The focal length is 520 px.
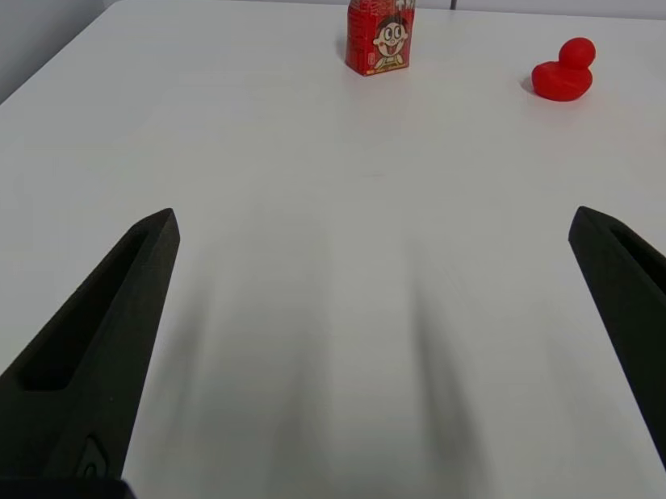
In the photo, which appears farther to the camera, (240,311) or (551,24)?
(551,24)

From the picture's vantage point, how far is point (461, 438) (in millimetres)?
196

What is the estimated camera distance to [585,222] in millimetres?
117

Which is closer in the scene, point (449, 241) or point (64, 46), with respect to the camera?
point (449, 241)

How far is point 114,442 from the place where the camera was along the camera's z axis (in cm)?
8.3

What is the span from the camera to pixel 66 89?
40.5 centimetres

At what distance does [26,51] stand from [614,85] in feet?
1.660

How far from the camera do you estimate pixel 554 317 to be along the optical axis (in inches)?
9.56

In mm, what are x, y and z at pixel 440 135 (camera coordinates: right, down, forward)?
(76, -81, 367)

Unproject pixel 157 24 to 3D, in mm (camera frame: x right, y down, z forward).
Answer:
(-174, -224, 518)

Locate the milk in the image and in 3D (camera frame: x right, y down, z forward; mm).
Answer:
(383, 14), at (40, -188, 413)

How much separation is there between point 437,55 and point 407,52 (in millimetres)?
48

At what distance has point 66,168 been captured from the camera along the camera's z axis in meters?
0.325

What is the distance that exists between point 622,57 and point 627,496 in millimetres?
451

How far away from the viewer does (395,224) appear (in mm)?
291

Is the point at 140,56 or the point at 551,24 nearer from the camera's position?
the point at 140,56

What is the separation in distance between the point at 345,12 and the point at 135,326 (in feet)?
1.783

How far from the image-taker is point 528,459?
190 mm
